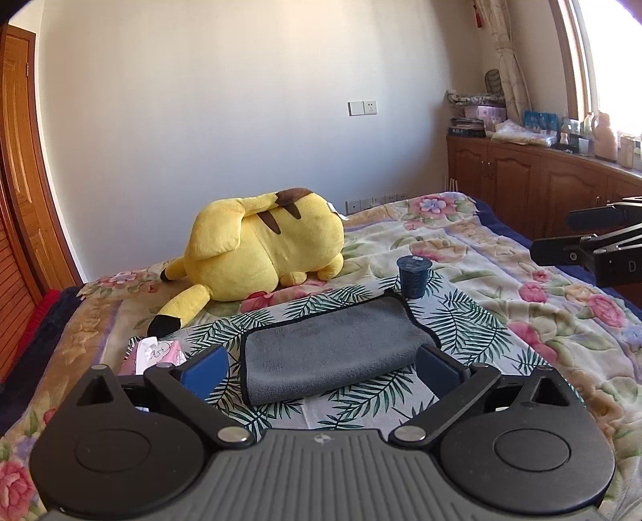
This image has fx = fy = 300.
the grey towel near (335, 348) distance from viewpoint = 445 millimetres
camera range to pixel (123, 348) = 512 millimetres
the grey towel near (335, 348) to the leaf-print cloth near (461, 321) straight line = 224 millimetres
